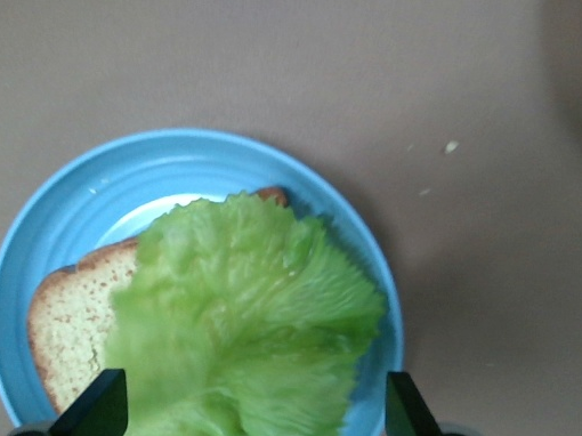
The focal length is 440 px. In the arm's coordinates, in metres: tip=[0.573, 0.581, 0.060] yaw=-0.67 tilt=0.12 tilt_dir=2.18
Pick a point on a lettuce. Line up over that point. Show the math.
Lettuce: pixel (243, 323)
Where the gripper would land: (268, 361)
Error right in the image ≈ -0.010 m
Error up in the image ≈ 0.016 m
Image right, in the arm's axes = (cos(yaw), sin(yaw)) = (cos(-0.67), sin(-0.67)) = (0.784, -0.621)
Image up, in the arm's axes = (-sin(yaw), cos(yaw)) = (0.621, 0.784)
Move = error right · image right + error up · image up = -0.010 · (0.784, -0.621) + 0.016 · (0.621, 0.784) = (0.002, 0.019) m
Goal = tip + move = (0.573, 0.581) + (0.002, 0.019) = (0.575, 0.600) m
Length of the move = √(0.002² + 0.019²) = 0.019 m
Lined up already (within 0.02 m)? 0.019 < 0.02, so yes
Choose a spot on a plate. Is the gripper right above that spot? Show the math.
Plate: pixel (42, 225)
Where the gripper would land: (268, 361)
Error right in the image ≈ -0.115 m
Error up in the image ≈ 0.055 m
Image right, in the arm's axes = (cos(yaw), sin(yaw)) = (cos(-0.67), sin(-0.67)) = (0.784, -0.621)
Image up, in the arm's axes = (-sin(yaw), cos(yaw)) = (0.621, 0.784)
Move = error right · image right + error up · image up = -0.115 · (0.784, -0.621) + 0.055 · (0.621, 0.784) = (-0.056, 0.115) m
Goal = tip + move = (0.573, 0.581) + (-0.056, 0.115) = (0.517, 0.696) m
Length of the move = √((-0.056)² + 0.115²) = 0.128 m
Lined up (within 0.02 m)? 0.128 ≥ 0.02, so no
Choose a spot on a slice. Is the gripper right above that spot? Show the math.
Slice: pixel (74, 313)
Where the gripper would land: (268, 361)
Error right in the image ≈ -0.097 m
Error up in the image ≈ 0.014 m
Image right, in the arm's axes = (cos(yaw), sin(yaw)) = (cos(-0.67), sin(-0.67)) = (0.784, -0.621)
Image up, in the arm's axes = (-sin(yaw), cos(yaw)) = (0.621, 0.784)
Move = error right · image right + error up · image up = -0.097 · (0.784, -0.621) + 0.014 · (0.621, 0.784) = (-0.067, 0.071) m
Goal = tip + move = (0.573, 0.581) + (-0.067, 0.071) = (0.506, 0.652) m
Length of the move = √((-0.067)² + 0.071²) = 0.098 m
Lined up (within 0.02 m)? 0.098 ≥ 0.02, so no
